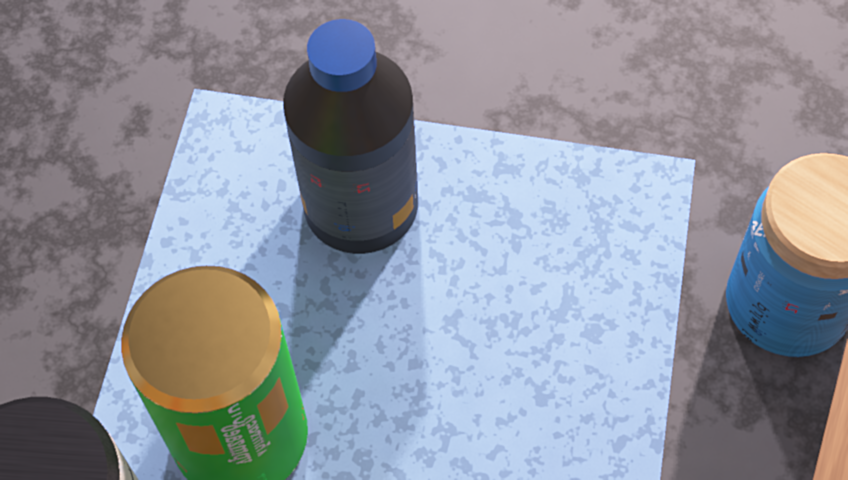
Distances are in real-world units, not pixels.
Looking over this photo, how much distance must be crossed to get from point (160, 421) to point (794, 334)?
29.8 centimetres

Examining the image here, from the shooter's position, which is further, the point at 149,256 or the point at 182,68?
the point at 182,68

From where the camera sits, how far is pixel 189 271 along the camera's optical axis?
1.928 ft

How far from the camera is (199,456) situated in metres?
0.612

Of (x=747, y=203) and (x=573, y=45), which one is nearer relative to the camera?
(x=747, y=203)

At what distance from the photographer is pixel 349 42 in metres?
0.619

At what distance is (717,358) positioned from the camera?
696 millimetres

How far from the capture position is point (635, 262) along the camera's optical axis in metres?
0.721

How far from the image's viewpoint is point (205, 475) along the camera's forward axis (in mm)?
636

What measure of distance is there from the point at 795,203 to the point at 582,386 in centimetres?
14.1

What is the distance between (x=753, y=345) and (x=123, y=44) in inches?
15.06

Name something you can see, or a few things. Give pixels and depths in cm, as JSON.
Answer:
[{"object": "bottle", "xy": [352, 140], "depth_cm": 63.8}]

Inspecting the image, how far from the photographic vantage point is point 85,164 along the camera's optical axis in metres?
0.757

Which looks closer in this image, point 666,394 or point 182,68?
point 666,394

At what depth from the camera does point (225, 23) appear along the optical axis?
31.46 inches

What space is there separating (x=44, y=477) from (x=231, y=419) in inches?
3.03

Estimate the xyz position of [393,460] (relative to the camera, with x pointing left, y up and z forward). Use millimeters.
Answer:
(15, -106, 675)

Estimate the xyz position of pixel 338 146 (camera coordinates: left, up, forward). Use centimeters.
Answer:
(3.9, 4.2, 63.9)
